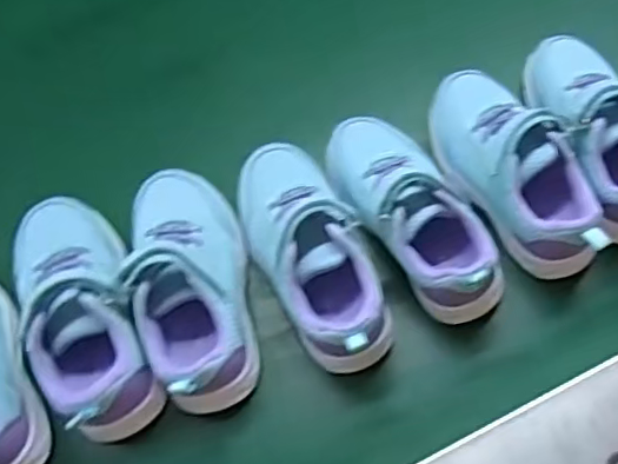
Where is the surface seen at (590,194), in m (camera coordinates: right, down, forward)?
(0.208, -0.028, 0.491)

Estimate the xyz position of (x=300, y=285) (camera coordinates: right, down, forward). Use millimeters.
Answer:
(-4, 38, 492)

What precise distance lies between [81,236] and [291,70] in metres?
0.562

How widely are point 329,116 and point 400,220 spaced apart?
1.974ft

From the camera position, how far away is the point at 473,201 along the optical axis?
54.5 centimetres

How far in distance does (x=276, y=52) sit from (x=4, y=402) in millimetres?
664

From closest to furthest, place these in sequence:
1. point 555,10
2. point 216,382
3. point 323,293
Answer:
1. point 216,382
2. point 323,293
3. point 555,10

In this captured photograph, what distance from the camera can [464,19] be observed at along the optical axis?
3.346 ft

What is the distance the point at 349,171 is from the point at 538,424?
0.236m

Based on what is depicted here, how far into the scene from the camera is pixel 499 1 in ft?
3.282

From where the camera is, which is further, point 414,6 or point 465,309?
point 414,6

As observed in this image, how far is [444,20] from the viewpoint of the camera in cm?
102.7

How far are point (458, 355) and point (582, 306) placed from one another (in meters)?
0.110

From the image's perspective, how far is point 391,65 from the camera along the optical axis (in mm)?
1053

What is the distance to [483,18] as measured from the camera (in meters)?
1.012

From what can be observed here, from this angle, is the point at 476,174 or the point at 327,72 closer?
the point at 476,174

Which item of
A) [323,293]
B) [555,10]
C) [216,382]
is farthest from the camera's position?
[555,10]

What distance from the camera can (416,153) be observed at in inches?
21.44

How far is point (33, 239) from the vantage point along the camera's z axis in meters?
0.549

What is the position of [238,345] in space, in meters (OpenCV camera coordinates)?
(-0.048, 0.080, 0.499)

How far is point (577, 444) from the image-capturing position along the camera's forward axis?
1.451 feet

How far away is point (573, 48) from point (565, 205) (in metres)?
0.151
